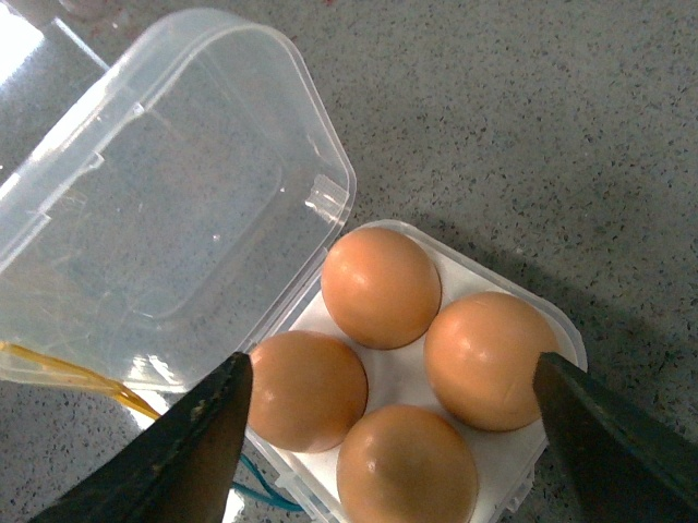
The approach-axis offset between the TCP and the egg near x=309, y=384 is 26 mm.
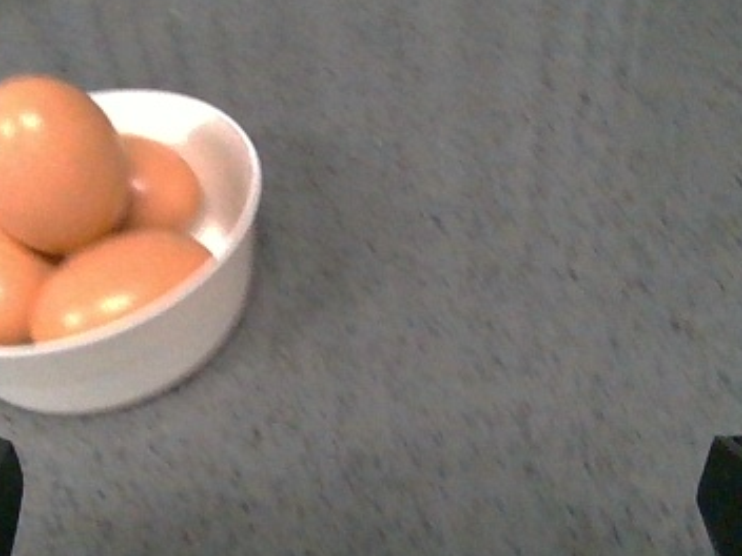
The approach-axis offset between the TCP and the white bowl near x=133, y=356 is 111 mm.
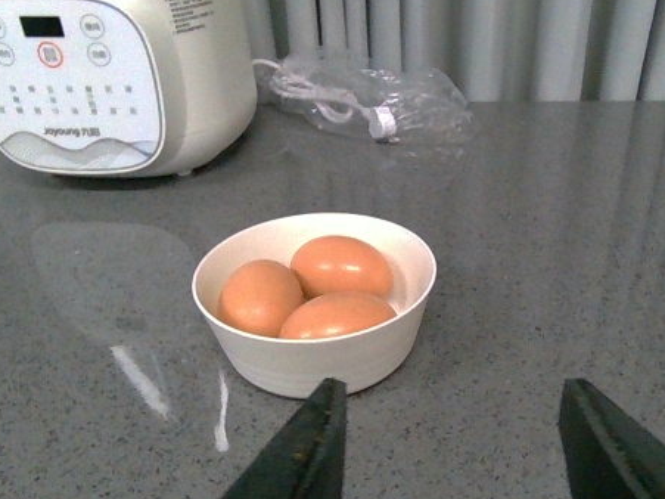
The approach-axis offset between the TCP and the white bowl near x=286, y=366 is 123 mm.
